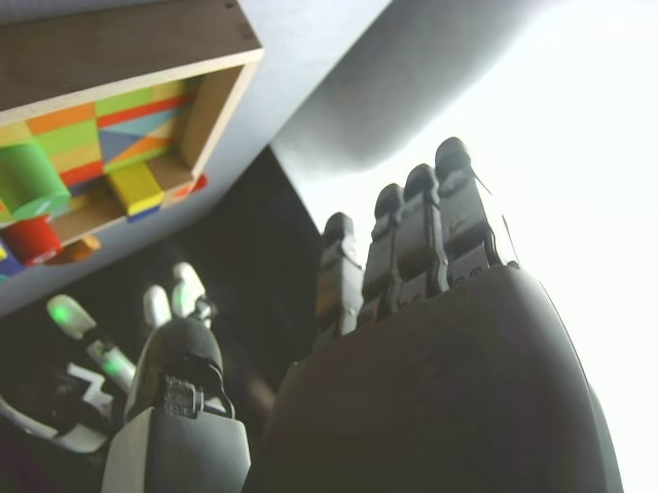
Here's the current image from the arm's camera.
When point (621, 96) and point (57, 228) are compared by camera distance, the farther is point (621, 96).
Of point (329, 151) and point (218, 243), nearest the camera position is point (329, 151).
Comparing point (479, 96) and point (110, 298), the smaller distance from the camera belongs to point (479, 96).
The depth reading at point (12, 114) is 4.4 in.
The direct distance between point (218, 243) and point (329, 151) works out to 16.8 in.
